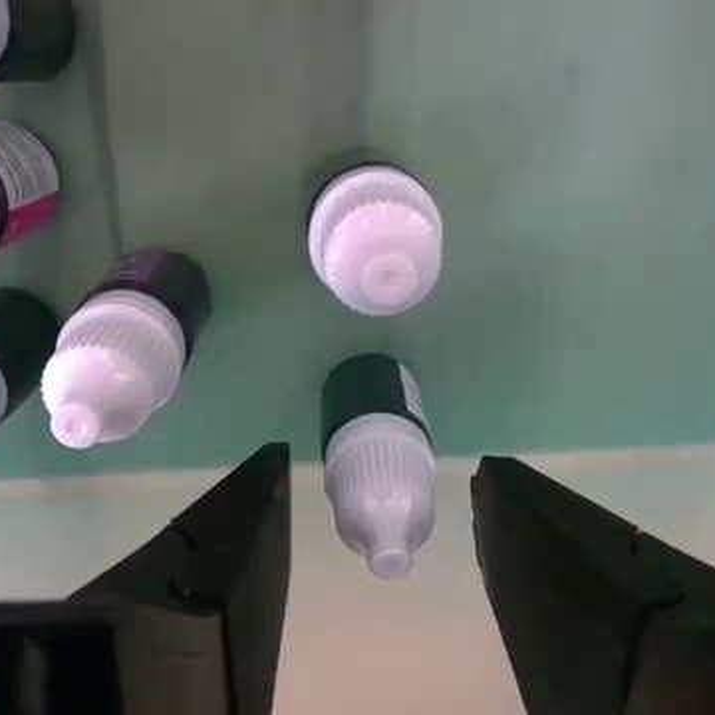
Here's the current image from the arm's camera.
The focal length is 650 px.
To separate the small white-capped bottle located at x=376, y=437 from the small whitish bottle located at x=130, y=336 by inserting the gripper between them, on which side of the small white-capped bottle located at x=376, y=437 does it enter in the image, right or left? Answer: left
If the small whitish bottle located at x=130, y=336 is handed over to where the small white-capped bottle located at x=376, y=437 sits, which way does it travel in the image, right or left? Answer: right
